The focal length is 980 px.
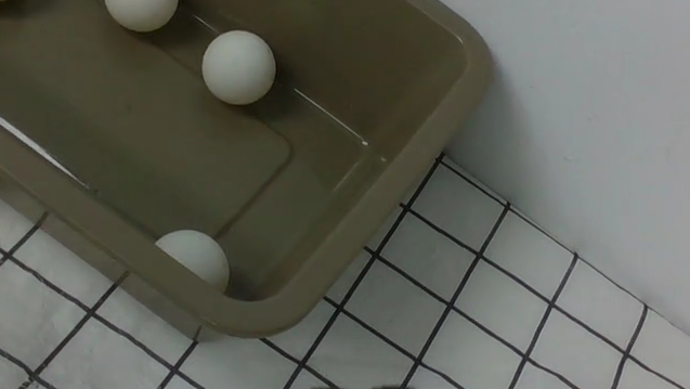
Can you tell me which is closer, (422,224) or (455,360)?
(455,360)

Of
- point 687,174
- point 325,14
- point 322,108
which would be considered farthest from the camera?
point 322,108

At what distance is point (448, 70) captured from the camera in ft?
1.660

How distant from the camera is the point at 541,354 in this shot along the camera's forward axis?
1.714 ft

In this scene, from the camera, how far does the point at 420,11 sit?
0.502 meters

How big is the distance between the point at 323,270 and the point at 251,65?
0.165 m

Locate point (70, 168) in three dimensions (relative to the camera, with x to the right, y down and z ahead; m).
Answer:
(-0.138, -0.013, 0.495)

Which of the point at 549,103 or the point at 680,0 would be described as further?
the point at 549,103

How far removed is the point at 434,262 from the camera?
0.535 m

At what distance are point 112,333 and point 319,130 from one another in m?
0.173

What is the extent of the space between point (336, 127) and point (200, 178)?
9.1 centimetres

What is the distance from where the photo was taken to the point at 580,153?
526 millimetres

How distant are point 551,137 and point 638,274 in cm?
9.7

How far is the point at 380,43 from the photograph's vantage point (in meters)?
0.526

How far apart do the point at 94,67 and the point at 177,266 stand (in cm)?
19.2

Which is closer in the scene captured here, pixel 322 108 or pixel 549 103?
pixel 549 103

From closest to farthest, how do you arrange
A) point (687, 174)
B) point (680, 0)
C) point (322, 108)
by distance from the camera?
point (680, 0)
point (687, 174)
point (322, 108)

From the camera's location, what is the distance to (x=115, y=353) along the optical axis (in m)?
0.449

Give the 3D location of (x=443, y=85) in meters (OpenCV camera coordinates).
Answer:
(0.051, -0.056, 0.506)

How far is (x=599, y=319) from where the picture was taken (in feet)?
1.796

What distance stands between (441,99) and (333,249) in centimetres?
12.2

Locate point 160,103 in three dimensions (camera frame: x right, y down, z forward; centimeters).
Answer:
(-10.0, -5.0, 53.4)

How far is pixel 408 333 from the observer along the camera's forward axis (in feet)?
1.658
